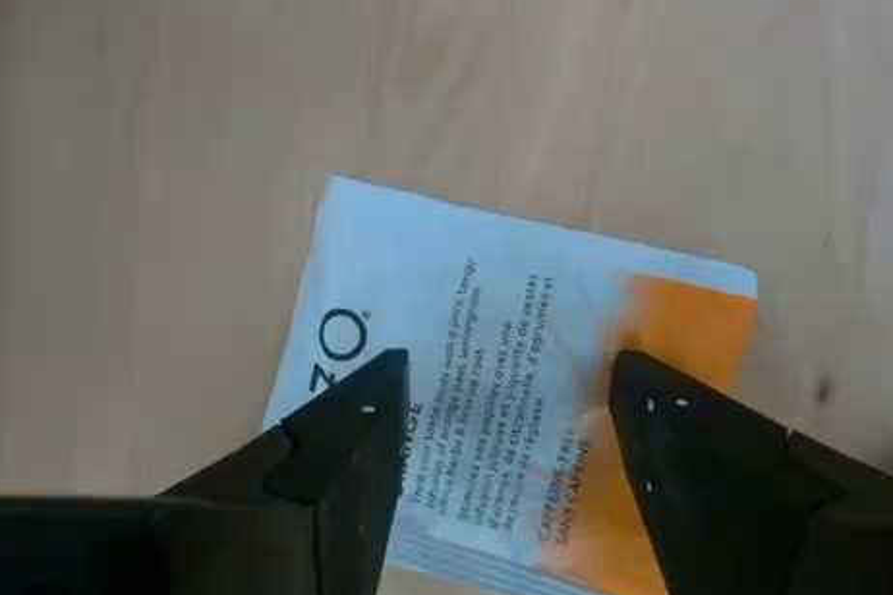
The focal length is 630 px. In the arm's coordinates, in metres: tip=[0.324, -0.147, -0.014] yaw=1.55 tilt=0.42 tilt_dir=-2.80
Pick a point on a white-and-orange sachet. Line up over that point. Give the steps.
White-and-orange sachet: at (509, 420)
Spot straight below the gripper: (511, 385)
Gap right in the image ≈ 0.000 m
Gap up in the image ≈ -0.005 m
Image right, in the arm's axes = (cos(yaw), sin(yaw)) = (cos(1.55), sin(1.55)) = (0.021, 1.000)
Image up, in the arm's axes = (-sin(yaw), cos(yaw)) = (-1.000, 0.021)
Move = gap right × image right + gap up × image up = 0.000 × (0.021, 1.000) + (-0.005) × (-1.000, 0.021) = (0.005, 0.000) m
New position = tip + move = (0.324, -0.147) + (0.005, 0.000) = (0.329, -0.147) m
Distance to move = √(0.005² + 0.000²) = 0.005 m
Already lined up (within 0.02 m)? 0.005 < 0.02, so yes
